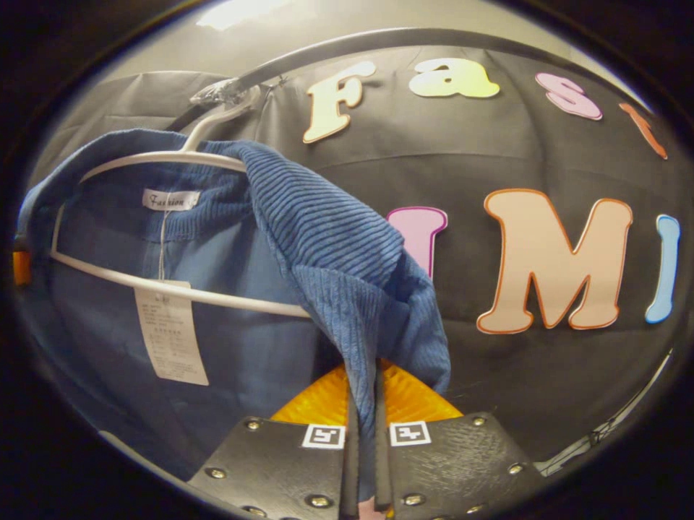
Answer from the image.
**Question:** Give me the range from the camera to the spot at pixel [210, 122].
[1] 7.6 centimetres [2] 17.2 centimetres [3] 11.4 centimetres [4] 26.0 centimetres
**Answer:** 3

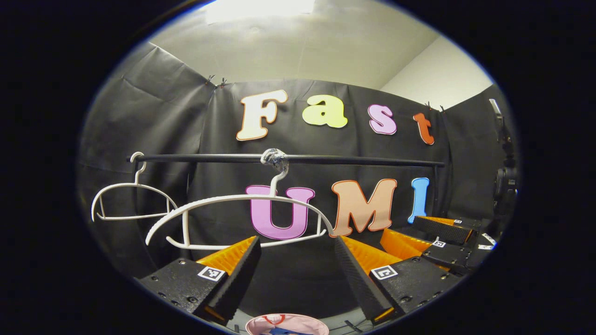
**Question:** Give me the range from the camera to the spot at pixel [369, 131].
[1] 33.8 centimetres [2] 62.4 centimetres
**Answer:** 2

